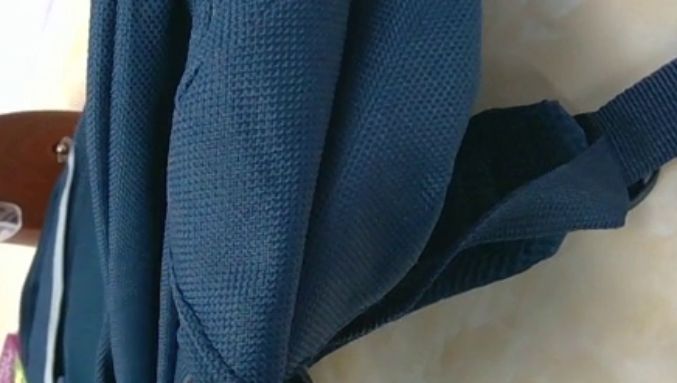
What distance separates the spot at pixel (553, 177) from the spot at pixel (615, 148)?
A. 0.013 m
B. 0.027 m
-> B. 0.027 m
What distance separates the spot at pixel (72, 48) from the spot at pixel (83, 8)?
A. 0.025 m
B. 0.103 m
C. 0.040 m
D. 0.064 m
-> C. 0.040 m
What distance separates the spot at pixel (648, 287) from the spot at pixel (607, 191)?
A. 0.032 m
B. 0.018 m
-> A. 0.032 m
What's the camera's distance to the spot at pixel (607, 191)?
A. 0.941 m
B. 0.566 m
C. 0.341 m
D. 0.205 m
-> D. 0.205 m
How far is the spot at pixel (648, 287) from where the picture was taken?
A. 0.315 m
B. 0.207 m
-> B. 0.207 m
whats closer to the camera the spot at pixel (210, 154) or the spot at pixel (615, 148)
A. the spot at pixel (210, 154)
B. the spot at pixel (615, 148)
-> A. the spot at pixel (210, 154)
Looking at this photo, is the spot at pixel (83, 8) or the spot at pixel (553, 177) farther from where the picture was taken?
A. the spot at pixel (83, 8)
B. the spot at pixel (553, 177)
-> A. the spot at pixel (83, 8)
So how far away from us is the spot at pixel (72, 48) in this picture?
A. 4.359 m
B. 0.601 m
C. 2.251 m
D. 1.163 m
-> B. 0.601 m
